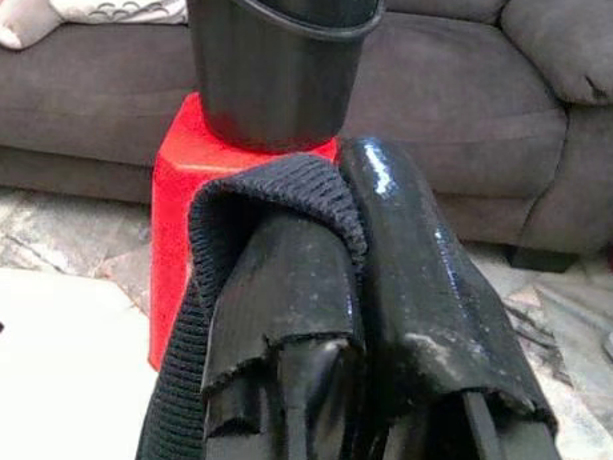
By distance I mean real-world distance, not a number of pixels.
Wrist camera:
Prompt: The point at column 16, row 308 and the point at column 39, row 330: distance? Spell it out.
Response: three inches

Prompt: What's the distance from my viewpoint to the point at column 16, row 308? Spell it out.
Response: forty-two inches

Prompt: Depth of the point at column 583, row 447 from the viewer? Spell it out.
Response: thirty-eight inches

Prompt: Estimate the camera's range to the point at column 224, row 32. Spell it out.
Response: twenty-seven inches

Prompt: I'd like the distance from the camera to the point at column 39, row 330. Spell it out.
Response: forty-one inches

